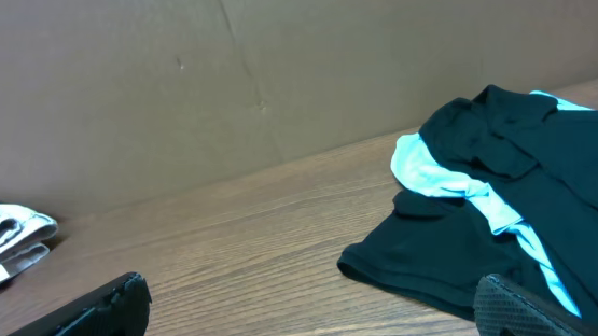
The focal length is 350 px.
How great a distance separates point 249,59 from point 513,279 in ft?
1.523

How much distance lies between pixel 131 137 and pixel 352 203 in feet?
1.399

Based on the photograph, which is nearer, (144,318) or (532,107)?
(144,318)

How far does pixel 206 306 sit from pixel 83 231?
1.423 ft

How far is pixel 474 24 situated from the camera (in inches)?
20.54

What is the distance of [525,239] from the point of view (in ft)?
0.920

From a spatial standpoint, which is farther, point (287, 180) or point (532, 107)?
point (287, 180)

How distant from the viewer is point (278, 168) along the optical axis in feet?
2.093

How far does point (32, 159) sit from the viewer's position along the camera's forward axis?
2.218 ft

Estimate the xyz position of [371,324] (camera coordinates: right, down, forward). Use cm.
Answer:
(6.1, 13.2, 29.4)

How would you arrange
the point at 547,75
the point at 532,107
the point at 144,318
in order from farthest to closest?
the point at 547,75
the point at 532,107
the point at 144,318

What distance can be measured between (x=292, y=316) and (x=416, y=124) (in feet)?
1.347

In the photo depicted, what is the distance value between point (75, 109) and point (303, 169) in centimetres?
41.0

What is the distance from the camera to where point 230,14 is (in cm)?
52.7

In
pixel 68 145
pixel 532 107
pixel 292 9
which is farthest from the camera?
pixel 68 145

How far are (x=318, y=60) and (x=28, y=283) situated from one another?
0.578m

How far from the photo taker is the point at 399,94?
0.580 m

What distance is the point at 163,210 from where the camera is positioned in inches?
25.17

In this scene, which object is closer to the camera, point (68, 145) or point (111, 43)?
point (111, 43)

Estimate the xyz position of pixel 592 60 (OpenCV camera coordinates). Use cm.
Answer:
(47.5, -17.4, 54.1)

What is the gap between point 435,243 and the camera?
335 mm

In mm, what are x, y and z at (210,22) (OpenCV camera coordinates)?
(-134, -222, 533)

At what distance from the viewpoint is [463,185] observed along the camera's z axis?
1.224 feet
